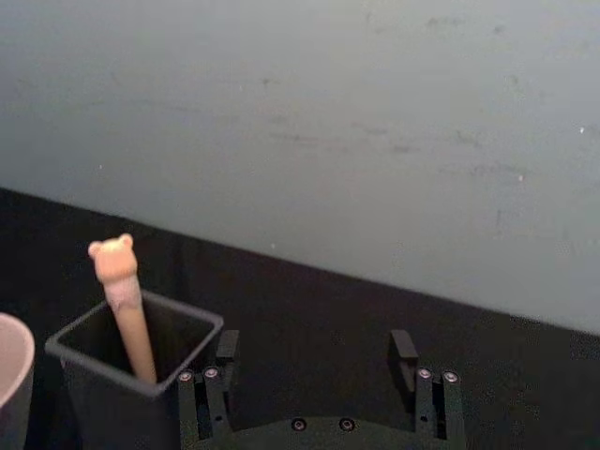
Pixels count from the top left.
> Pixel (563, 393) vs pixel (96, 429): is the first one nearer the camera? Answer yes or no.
no
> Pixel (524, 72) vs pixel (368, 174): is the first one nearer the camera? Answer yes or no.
yes
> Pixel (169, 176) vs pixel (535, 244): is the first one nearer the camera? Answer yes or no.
no
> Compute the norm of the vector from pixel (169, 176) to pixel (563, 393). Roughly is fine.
51 cm
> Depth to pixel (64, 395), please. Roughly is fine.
29 cm
